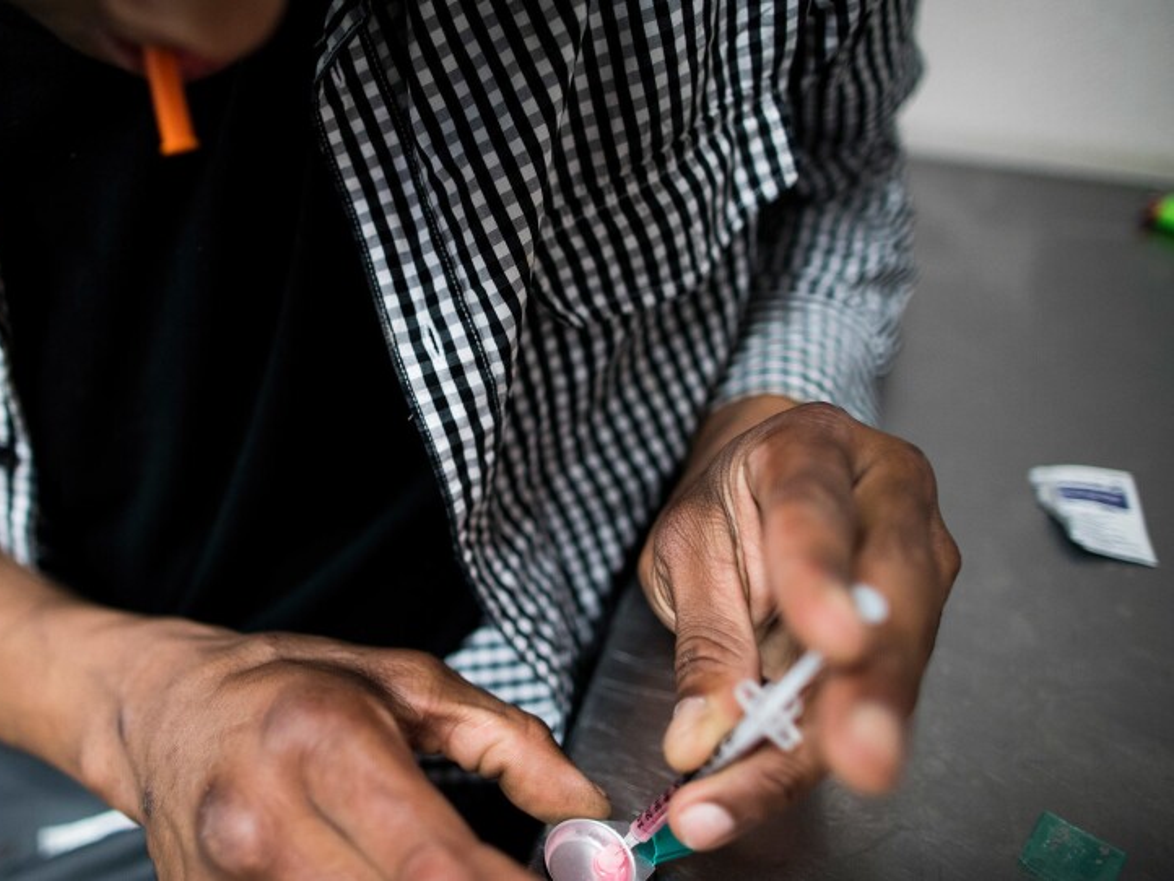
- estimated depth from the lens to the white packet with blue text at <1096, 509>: 41.3 centimeters
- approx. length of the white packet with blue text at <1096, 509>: 5.0 centimeters
